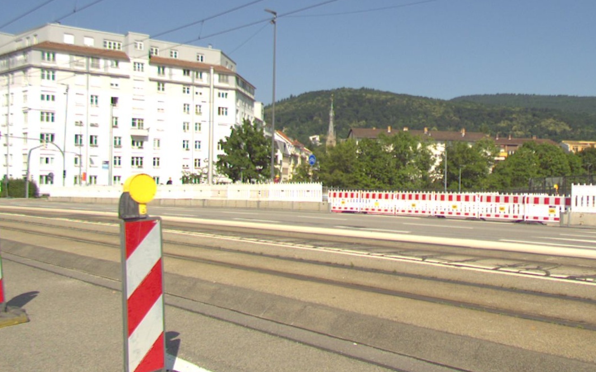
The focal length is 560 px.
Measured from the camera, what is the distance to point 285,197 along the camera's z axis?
100 ft

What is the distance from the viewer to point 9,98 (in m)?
86.0

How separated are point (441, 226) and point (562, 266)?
1127 cm

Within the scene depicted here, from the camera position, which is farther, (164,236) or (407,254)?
(164,236)

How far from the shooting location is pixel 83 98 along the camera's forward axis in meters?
84.3

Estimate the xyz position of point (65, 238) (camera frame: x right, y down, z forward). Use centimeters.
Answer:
(-506, 112, 1333)

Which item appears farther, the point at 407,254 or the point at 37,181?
the point at 37,181

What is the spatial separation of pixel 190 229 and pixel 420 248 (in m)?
7.33

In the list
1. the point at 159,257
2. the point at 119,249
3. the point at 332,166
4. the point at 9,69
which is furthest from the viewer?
the point at 9,69

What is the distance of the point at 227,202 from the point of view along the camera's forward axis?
34769 millimetres

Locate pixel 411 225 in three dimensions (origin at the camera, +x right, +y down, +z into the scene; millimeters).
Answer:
(3946, 1360, 19015)

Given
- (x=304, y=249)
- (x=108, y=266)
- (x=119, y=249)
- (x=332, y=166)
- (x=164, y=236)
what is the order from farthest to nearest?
1. (x=332, y=166)
2. (x=164, y=236)
3. (x=119, y=249)
4. (x=304, y=249)
5. (x=108, y=266)

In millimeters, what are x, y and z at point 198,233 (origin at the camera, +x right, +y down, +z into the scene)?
(-2358, 1109, 14119)

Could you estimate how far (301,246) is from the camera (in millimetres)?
10739

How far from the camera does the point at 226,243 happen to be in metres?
11.4

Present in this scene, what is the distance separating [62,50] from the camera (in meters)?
83.9

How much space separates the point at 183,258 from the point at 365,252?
9.91 feet

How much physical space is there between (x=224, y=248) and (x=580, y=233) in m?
11.2

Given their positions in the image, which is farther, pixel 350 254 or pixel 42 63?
pixel 42 63

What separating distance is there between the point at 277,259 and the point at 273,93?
2827 cm

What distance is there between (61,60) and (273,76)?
185 ft

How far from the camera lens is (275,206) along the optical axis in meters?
31.0

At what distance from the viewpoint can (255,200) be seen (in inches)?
1290
